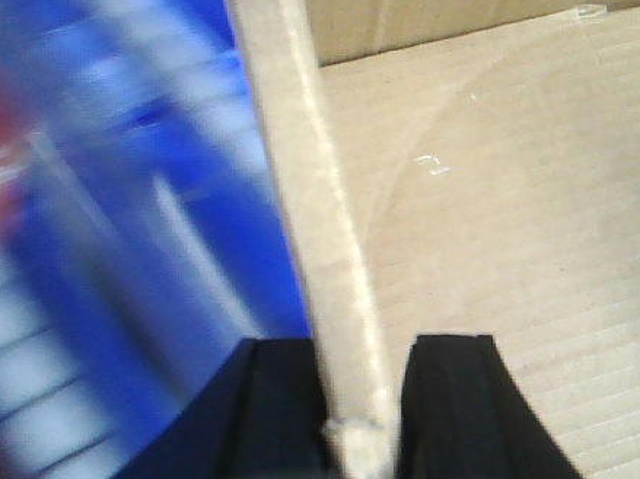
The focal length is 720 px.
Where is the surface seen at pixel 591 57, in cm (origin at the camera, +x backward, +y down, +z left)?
(-31.6, -8.1, -12.0)

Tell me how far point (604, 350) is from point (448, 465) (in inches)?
8.71

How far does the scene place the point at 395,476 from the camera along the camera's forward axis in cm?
9.3

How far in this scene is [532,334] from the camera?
284 mm

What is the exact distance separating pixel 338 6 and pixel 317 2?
0.01m

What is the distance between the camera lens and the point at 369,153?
0.986 feet

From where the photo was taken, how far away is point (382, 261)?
29.0 cm

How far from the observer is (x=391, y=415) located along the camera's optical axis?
0.313 feet

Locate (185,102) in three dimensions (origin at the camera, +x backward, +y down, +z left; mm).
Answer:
(-468, -88, 86)

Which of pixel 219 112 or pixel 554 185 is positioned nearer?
pixel 554 185

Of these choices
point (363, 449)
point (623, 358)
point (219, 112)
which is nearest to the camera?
point (363, 449)

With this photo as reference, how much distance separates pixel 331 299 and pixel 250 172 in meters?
0.34

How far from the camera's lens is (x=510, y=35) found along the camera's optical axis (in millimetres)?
314

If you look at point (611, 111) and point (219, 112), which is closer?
point (611, 111)

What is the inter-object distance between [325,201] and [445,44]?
224 mm

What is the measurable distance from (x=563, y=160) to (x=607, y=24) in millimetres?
77

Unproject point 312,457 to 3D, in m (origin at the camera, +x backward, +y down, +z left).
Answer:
(-0.090, 0.026, 0.001)

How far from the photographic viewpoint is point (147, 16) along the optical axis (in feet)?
1.64

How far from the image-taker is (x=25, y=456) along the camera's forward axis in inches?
14.62

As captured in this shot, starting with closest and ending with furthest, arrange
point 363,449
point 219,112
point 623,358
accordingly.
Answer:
point 363,449 < point 623,358 < point 219,112

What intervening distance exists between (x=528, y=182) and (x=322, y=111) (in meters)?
0.20

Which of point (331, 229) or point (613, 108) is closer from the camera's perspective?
point (331, 229)

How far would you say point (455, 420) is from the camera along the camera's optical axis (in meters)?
0.09
